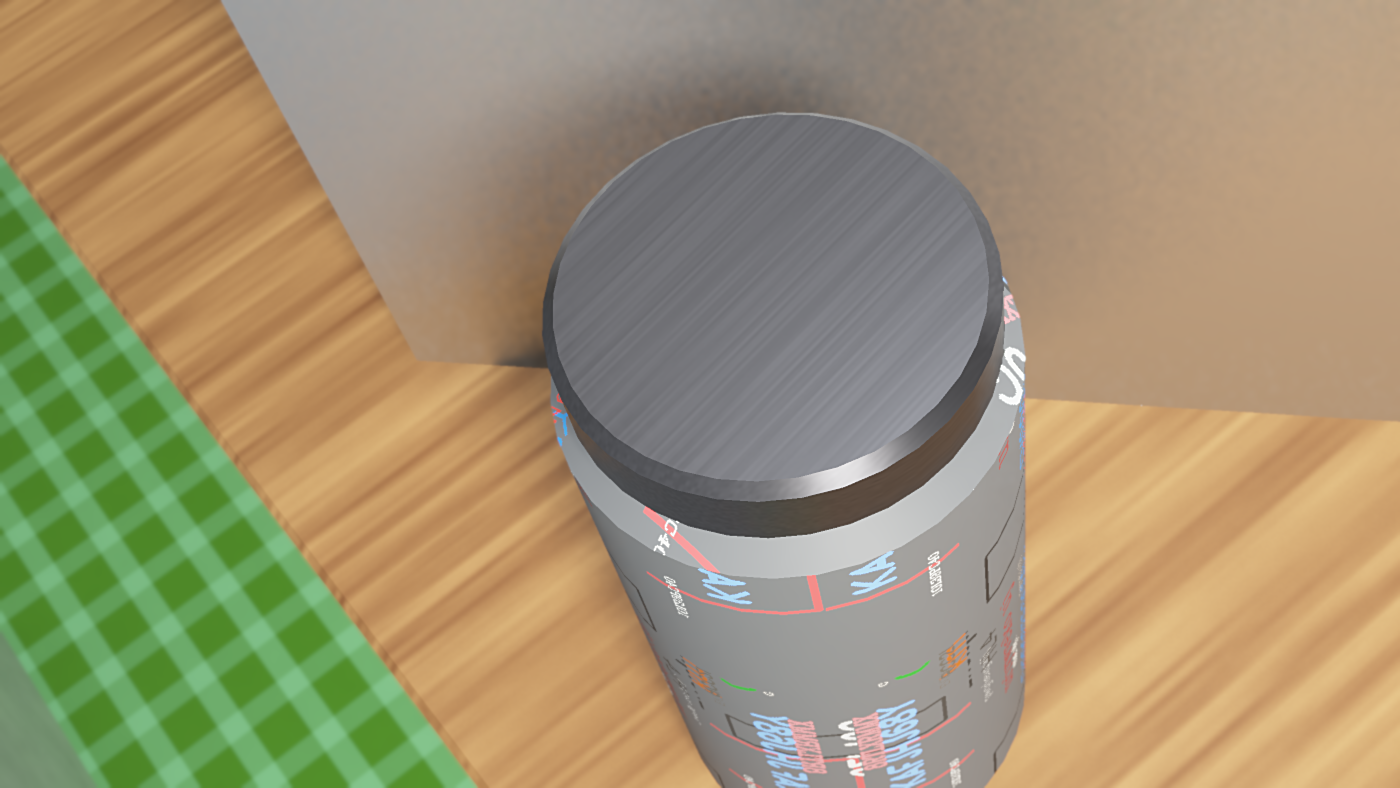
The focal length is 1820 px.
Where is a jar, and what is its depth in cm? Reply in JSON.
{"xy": [804, 448], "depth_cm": 24.2}
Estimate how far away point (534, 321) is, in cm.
42.1
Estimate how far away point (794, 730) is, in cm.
30.8
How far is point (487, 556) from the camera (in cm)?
41.5
